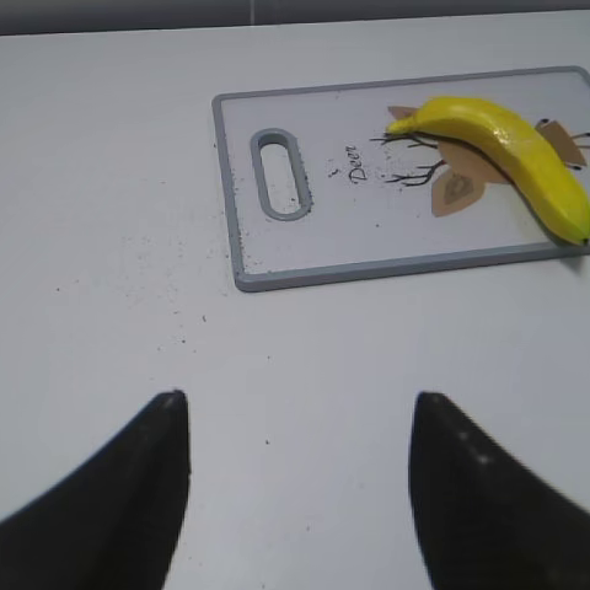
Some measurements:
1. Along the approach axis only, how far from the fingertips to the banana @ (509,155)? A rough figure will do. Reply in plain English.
Counting only the direction the gripper points, the banana @ (509,155) is ahead of the jaw tips by 38 centimeters.
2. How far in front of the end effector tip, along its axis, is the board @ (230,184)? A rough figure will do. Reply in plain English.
For the fingertips to be even with the board @ (230,184), the arm must advance 38 centimeters.
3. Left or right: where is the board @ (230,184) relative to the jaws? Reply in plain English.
Aligning the TCP with the board @ (230,184) requires a shift to the left.
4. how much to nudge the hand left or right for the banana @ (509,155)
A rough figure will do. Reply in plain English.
Lining my fingers up with the banana @ (509,155) takes a sideways move of 17 centimeters to the right.
